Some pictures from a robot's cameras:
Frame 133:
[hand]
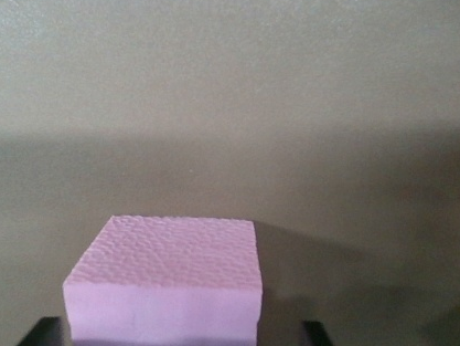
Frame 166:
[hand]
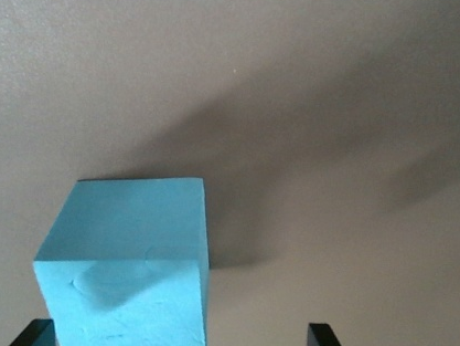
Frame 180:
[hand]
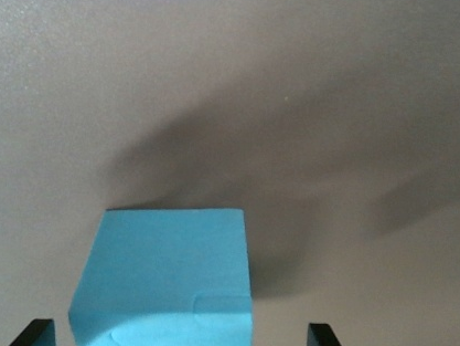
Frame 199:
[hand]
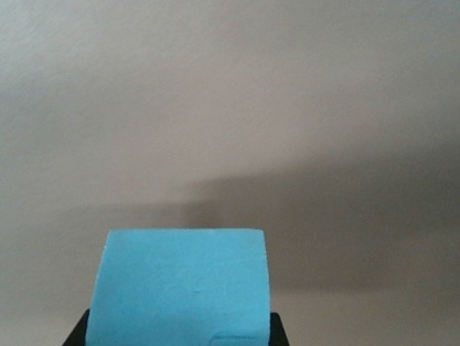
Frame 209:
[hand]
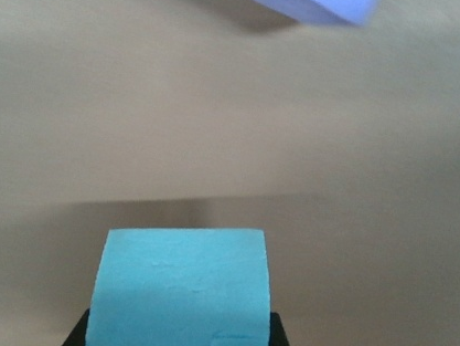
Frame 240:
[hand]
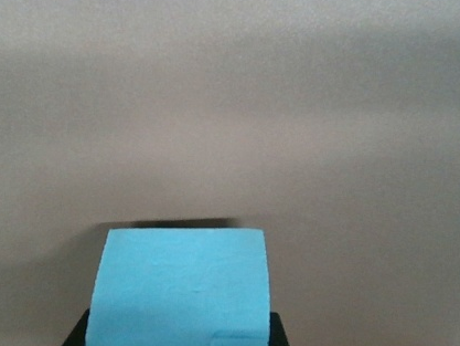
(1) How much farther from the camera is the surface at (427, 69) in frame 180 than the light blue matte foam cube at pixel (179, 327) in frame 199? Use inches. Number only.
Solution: 1.2
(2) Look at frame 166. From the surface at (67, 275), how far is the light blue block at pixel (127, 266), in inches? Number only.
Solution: 0.9
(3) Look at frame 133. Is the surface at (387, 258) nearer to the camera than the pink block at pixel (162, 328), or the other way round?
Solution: pink block at pixel (162, 328)
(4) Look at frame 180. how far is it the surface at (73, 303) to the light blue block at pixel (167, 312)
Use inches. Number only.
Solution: 1.2
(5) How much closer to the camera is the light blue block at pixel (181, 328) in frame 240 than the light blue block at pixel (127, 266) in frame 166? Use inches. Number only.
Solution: 1.0
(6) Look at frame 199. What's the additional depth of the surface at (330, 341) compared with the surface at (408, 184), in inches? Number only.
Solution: 1.5
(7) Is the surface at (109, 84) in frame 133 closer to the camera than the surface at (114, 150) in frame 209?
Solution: yep
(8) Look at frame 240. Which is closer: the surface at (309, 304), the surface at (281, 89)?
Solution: surface at (281, 89)
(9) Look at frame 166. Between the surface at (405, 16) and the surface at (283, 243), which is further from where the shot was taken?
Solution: surface at (283, 243)
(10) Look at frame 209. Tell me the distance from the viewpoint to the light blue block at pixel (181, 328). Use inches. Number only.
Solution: 5.0
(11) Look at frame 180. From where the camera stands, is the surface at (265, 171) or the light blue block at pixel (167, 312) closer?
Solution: light blue block at pixel (167, 312)
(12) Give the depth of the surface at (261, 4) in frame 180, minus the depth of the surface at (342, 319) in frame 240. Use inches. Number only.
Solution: -2.5
